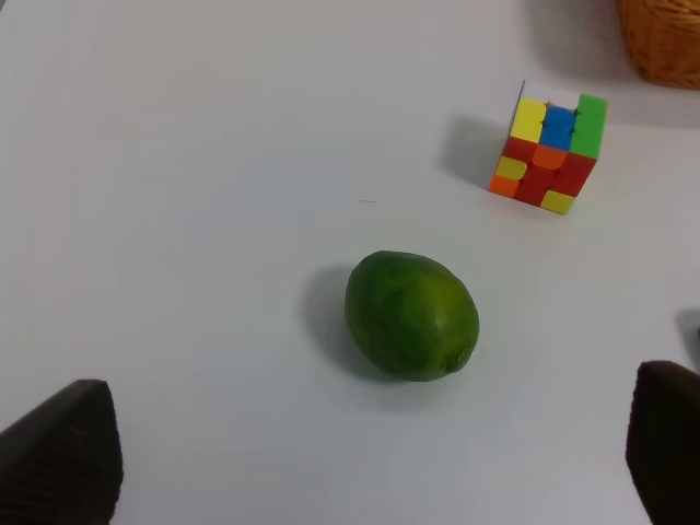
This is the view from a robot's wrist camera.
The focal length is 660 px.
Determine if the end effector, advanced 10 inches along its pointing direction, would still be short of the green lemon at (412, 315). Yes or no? no
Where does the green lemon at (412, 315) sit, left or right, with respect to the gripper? right
